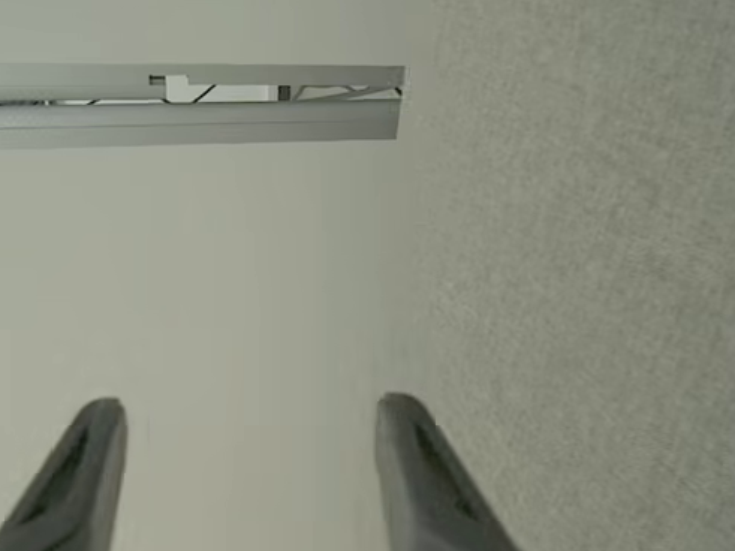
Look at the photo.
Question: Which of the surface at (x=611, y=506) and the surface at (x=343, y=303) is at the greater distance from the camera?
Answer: The surface at (x=343, y=303)

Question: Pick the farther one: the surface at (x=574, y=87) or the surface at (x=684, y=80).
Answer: The surface at (x=574, y=87)

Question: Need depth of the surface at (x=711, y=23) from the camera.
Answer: Approximately 18 cm

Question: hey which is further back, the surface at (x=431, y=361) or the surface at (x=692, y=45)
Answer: The surface at (x=431, y=361)

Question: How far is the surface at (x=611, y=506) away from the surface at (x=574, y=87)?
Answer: Approximately 12 cm

